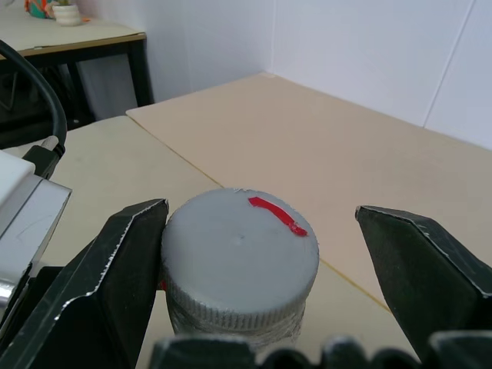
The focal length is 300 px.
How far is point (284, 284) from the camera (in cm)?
7.4
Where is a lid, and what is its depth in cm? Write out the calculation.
Location: (240, 249)
Edges: (161, 250), (313, 283)
Size in the image = sqrt((313 - 161)^2 + (283 - 250)^2) = 156 px
True size ≈ 4.1 cm
Depth = focal length * true size / size in the image = 300 * 4.1 / 156 = 7.9 cm
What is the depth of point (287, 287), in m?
0.073
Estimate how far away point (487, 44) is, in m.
0.491
